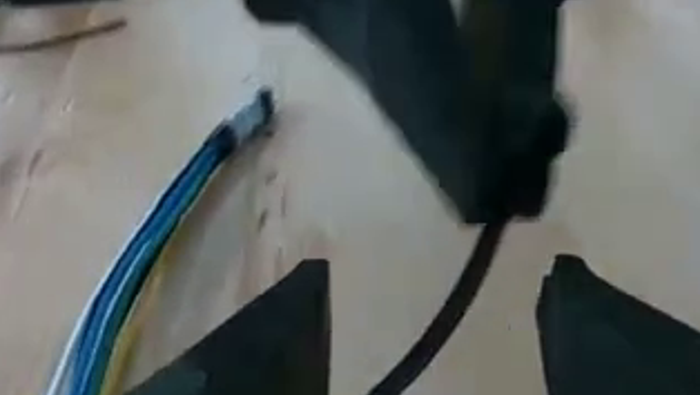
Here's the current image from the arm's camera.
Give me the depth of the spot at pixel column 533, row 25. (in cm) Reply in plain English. From the viewpoint of this photo, the spot at pixel column 533, row 25 is 8.8 centimeters away.
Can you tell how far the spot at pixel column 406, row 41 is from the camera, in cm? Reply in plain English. In camera coordinates, the spot at pixel column 406, row 41 has a depth of 9.0 centimeters.
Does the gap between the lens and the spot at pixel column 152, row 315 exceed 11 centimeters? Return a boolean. True
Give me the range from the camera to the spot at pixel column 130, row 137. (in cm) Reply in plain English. In this image, the depth of the spot at pixel column 130, row 137 is roughly 27.5 centimeters.
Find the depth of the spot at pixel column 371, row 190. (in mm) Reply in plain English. The estimated depth of the spot at pixel column 371, row 190 from the camera is 228 millimeters.
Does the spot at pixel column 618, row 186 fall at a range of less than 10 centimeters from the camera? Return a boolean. False
